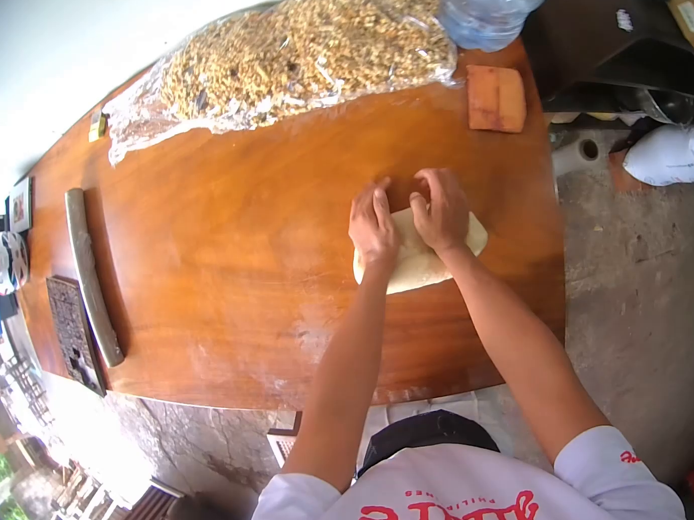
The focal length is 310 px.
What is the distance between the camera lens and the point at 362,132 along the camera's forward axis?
532mm

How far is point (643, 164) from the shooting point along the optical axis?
2.920 ft

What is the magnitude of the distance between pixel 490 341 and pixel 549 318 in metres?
0.278

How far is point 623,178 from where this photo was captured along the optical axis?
1045mm

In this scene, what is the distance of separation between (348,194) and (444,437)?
47.6cm

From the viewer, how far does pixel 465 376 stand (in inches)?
22.66

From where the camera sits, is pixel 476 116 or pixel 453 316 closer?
pixel 476 116

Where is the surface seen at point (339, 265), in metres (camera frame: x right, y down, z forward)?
(-0.013, 0.011, 0.577)

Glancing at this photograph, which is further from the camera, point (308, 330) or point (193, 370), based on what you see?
point (193, 370)

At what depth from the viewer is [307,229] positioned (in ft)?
1.890

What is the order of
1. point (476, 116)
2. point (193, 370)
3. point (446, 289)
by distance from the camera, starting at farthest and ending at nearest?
point (193, 370), point (446, 289), point (476, 116)

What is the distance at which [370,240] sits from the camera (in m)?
0.474

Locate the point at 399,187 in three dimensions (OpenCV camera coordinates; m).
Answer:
(0.094, -0.131, 0.541)

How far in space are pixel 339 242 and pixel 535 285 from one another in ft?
1.270

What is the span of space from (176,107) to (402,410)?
2.832 feet

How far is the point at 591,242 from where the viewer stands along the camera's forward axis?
111.1 centimetres

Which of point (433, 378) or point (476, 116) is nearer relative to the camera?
point (476, 116)

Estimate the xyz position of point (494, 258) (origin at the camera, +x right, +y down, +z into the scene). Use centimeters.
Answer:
(27.2, -0.2, 52.6)

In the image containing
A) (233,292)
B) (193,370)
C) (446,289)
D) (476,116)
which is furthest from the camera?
(193,370)

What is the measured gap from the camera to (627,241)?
1094 mm

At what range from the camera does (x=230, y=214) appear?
1.946 feet

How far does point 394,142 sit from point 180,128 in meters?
0.465

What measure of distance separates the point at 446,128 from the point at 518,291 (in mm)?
339
